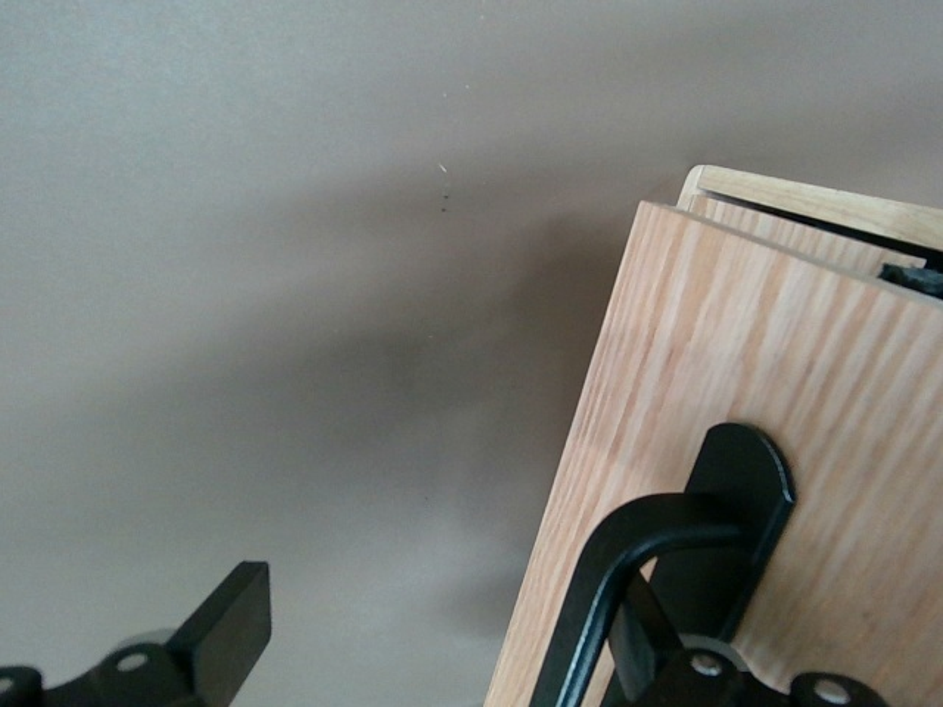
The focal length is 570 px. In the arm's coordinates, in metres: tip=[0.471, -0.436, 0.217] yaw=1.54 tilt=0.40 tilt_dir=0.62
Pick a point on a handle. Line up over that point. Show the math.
Handle: pixel (634, 560)
Going straight down, the gripper lands at: (366, 295)
Gap right in the picture ≈ 0.044 m
Gap up in the picture ≈ 0.015 m (measured parallel to the ground, though from here the point appears below the landing spot)
Picture right, in the arm's axes = (cos(yaw), sin(yaw)) = (cos(1.54), sin(1.54)) = (0.031, 1.000)
Picture up, in the arm's axes = (-sin(yaw), cos(yaw)) = (-1.000, 0.031)
Move = gap right × picture right + gap up × picture up = 0.044 × (0.031, 1.000) + 0.015 × (-1.000, 0.031) = (-0.014, 0.044) m
Goal = tip + move = (0.471, -0.436) + (-0.014, 0.044) = (0.457, -0.392) m
Distance to move = √((-0.014)² + 0.044²) = 0.046 m
Lined up to begin with (within 0.02 m)? 0.046 ≥ 0.02, so no
